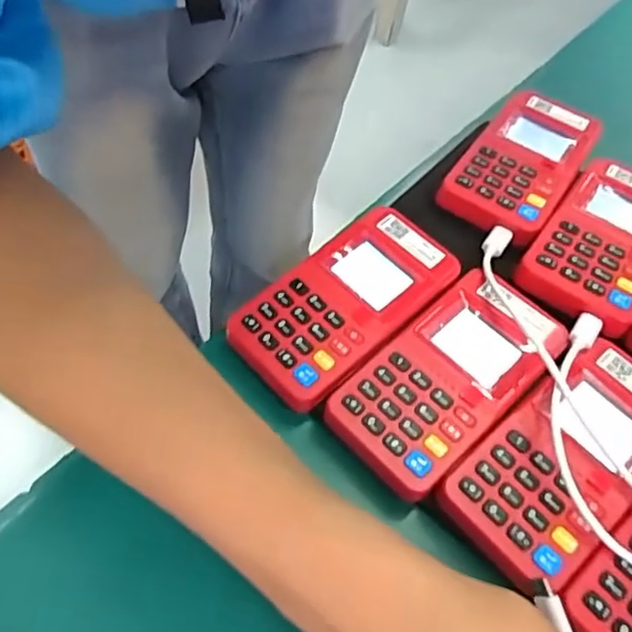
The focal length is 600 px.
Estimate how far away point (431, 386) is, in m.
0.287
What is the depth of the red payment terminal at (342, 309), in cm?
31.6
